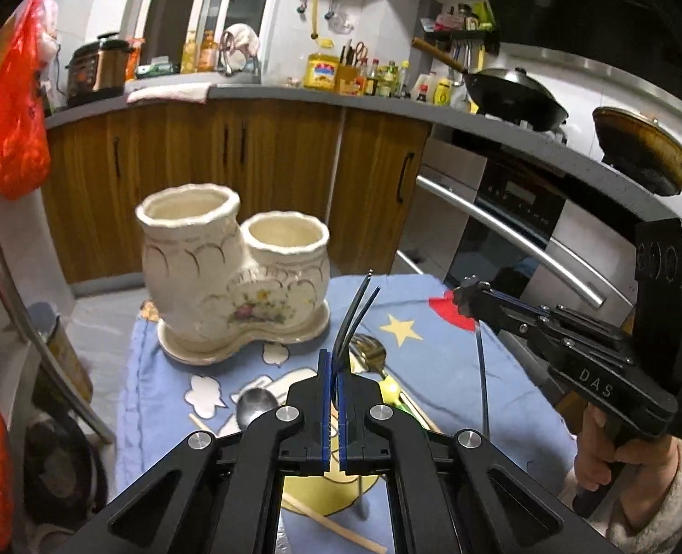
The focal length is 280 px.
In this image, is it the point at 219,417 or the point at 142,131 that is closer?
the point at 219,417

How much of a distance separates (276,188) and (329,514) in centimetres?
105.3

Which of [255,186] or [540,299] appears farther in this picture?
[255,186]

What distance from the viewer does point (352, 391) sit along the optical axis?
91 millimetres

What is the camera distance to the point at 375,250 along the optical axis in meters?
0.91

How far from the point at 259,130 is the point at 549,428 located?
42.67 inches

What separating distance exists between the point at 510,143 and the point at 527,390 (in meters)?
0.41

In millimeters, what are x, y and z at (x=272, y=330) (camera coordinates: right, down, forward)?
(-67, 52, 268)

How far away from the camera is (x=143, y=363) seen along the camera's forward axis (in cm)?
21.9

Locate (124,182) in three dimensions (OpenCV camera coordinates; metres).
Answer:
(-0.750, -0.341, 0.737)

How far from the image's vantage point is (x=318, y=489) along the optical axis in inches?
6.74

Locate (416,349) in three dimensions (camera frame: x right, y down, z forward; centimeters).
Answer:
(8.9, 8.4, 31.5)

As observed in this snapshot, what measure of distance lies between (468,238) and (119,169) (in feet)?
3.56

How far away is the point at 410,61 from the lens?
1.15 meters

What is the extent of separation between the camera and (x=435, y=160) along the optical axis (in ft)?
2.05

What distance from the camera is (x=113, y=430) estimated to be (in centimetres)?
51.6

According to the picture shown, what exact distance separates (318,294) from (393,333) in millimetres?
122

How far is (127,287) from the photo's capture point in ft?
3.16

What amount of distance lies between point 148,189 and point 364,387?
1.05m

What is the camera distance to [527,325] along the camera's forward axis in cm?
13.4

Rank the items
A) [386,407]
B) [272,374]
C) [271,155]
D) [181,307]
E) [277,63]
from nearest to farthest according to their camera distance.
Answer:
1. [386,407]
2. [181,307]
3. [272,374]
4. [271,155]
5. [277,63]

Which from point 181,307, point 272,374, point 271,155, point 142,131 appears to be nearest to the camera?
point 181,307

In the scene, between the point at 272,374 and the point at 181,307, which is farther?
the point at 272,374
